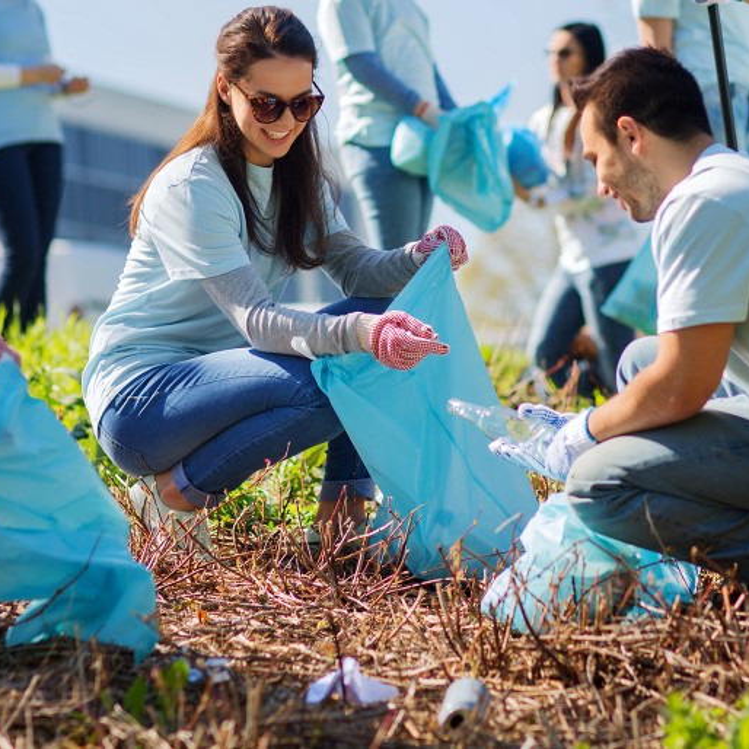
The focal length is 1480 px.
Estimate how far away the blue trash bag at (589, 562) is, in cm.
263.5
